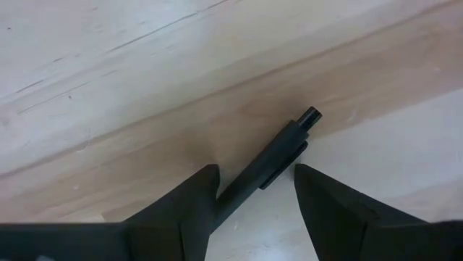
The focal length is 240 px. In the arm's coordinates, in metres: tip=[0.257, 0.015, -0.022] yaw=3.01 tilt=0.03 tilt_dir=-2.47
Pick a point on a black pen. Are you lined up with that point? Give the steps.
Black pen: pixel (278, 159)
Where the gripper would land: (255, 171)
Error right in the picture ~ 0.009 m
Error up in the picture ~ 0.010 m
Picture right, in the arm's axes = (cos(yaw), sin(yaw)) = (cos(3.01), sin(3.01)) = (-0.991, 0.131)
Picture up, in the arm's axes = (-sin(yaw), cos(yaw)) = (-0.131, -0.991)
Move = error right * picture right + error up * picture up = 0.009 * (-0.991, 0.131) + 0.010 * (-0.131, -0.991) = (-0.010, -0.009) m
New position = tip + move = (0.257, 0.015) + (-0.010, -0.009) = (0.247, 0.006) m
Length of the move = sqrt((-0.010)**2 + (-0.009)**2) = 0.013 m
Lined up (within 0.02 m)? 0.013 < 0.02, so yes
